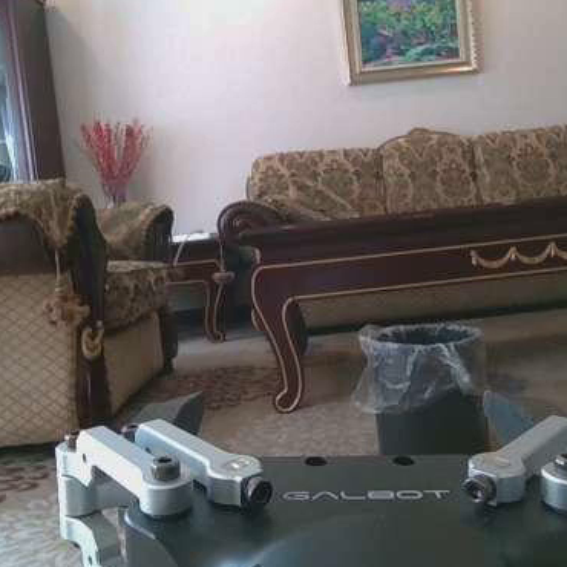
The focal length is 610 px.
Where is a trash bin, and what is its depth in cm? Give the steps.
Location: (423, 380)
Edge pixels: (354, 390), (484, 388)
Apparent span = √((484 − 354)² + (390 − 388)²) = 130 px
True span ≈ 25.2 cm
Distance = focal length × true span / apparent span = 610 × 25.2 / 130 = 118.2 cm
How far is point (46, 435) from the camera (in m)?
1.442
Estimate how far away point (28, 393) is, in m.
1.439
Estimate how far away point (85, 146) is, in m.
3.704
